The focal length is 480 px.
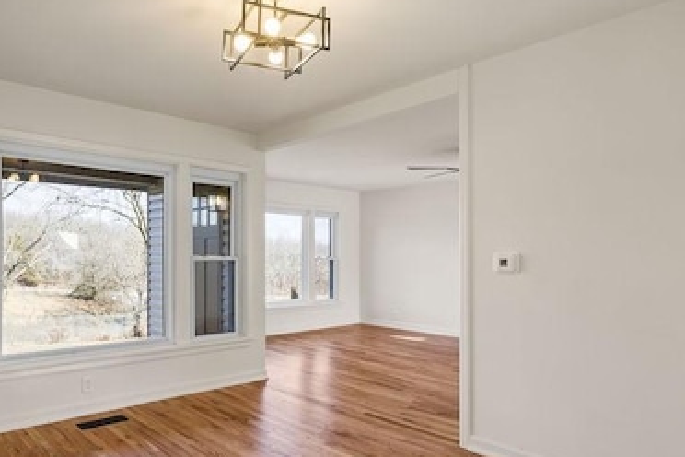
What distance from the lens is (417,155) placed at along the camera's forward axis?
652 cm

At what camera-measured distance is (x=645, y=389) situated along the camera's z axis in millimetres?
2885

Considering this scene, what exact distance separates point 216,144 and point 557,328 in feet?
11.0

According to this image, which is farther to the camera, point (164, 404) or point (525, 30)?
point (164, 404)

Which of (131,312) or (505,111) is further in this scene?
(131,312)

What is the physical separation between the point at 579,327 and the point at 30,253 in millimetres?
3937

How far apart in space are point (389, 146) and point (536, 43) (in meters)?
2.66

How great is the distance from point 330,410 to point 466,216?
1993 mm

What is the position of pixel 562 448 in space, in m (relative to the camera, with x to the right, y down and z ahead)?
(1.29, 1.34, 3.10)

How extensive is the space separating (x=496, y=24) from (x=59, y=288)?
3.68 meters

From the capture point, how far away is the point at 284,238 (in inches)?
335

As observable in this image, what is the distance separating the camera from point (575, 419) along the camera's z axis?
308cm

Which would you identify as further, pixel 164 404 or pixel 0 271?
pixel 164 404

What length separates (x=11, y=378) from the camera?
322 cm

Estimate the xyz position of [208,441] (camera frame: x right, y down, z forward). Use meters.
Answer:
(-0.96, 1.53, 3.23)

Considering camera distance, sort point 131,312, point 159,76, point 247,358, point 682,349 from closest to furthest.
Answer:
1. point 682,349
2. point 159,76
3. point 131,312
4. point 247,358

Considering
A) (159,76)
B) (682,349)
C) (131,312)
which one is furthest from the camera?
(131,312)

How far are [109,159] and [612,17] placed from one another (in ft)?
12.0

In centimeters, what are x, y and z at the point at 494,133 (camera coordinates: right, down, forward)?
(97, -62, 352)

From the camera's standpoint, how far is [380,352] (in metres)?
6.87

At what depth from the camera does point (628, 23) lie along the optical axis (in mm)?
3070

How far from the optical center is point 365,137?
5434mm

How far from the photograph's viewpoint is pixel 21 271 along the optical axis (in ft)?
11.3
